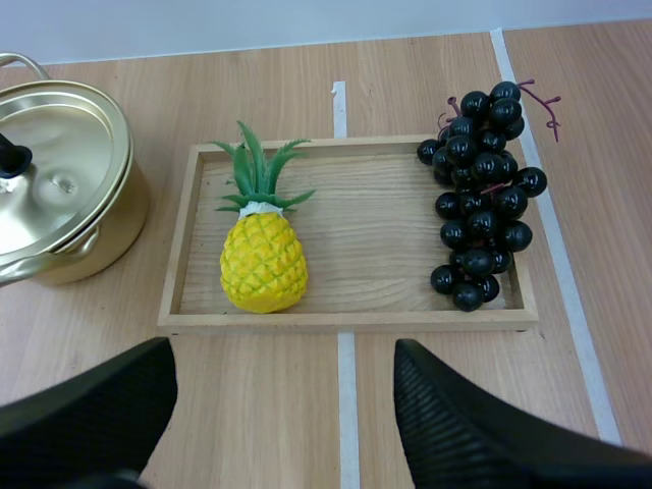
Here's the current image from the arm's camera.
Measured from the camera, point (x=83, y=30) is 16.0 inches away.
In this image, the depth of point (x=87, y=215) is roughly 10.4 inches.
In camera coordinates, point (x=256, y=451) has a depth of 10.3 inches.
Looking through the camera, point (x=331, y=404) is about 10.6 inches away.
